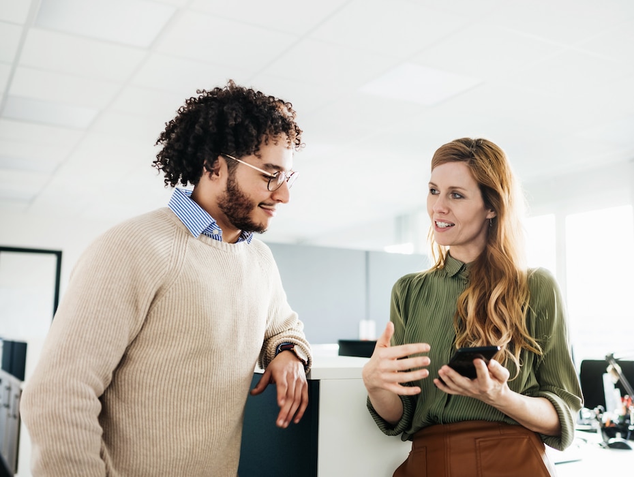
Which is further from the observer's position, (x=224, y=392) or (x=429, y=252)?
(x=429, y=252)

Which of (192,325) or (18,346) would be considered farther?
(18,346)

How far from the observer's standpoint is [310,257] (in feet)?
12.8

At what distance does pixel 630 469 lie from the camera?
71.4 inches

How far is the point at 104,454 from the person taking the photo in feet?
3.34

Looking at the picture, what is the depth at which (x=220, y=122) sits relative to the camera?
1.30m

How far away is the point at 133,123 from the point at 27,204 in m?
3.95

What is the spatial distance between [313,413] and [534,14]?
2.29 meters

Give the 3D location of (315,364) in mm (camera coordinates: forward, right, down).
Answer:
(1400, -4, 293)

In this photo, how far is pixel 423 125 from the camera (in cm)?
447

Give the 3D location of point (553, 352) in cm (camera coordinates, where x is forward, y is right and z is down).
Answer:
(122, 48, 23)

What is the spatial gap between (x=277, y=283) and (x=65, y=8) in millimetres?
2156

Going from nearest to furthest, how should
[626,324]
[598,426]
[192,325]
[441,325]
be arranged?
[192,325]
[441,325]
[598,426]
[626,324]

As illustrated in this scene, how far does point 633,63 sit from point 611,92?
435 millimetres

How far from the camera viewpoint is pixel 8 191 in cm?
691

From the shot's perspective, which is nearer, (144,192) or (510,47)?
(510,47)

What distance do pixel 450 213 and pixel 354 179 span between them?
15.8 feet

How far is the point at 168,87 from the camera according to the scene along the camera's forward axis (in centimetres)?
379

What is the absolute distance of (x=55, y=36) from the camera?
3113mm

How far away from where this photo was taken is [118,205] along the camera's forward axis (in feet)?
24.6

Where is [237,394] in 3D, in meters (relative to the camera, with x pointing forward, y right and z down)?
(1.17, -0.16, 0.30)

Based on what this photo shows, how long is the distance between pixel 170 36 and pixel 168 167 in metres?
1.99

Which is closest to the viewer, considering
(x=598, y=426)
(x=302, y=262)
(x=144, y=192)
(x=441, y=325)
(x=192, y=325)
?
(x=192, y=325)
